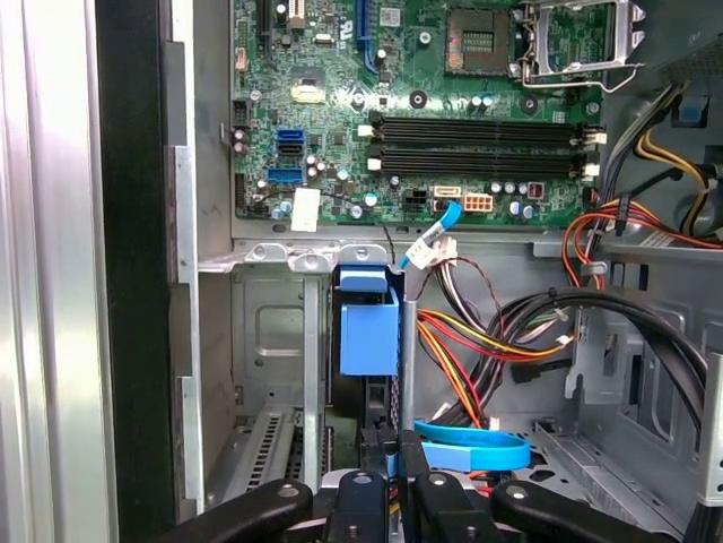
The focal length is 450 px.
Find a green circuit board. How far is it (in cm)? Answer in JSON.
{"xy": [302, 79], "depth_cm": 28.6}
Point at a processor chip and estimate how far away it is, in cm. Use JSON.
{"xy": [478, 33], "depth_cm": 28.9}
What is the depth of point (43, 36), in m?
0.291
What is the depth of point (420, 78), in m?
0.291
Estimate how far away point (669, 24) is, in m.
0.250
